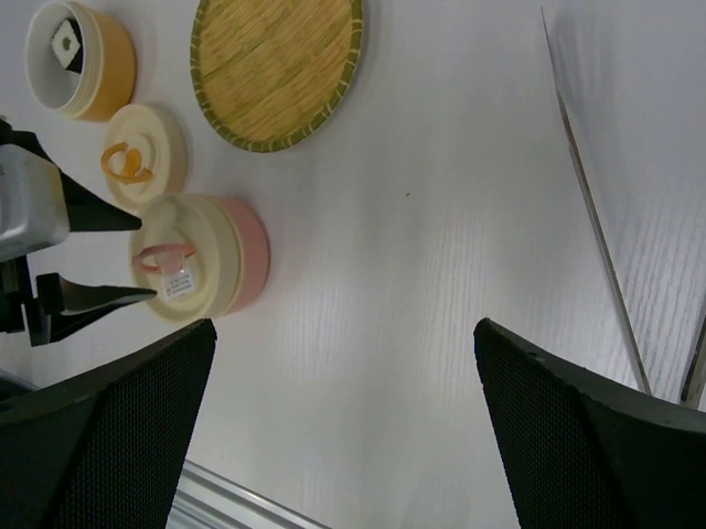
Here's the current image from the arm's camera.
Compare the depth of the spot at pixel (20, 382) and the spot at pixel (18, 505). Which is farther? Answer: spot at pixel (20, 382)
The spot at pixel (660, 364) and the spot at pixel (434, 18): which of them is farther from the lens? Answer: spot at pixel (434, 18)
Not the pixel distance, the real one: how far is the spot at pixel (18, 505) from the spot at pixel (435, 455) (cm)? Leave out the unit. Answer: 32.7
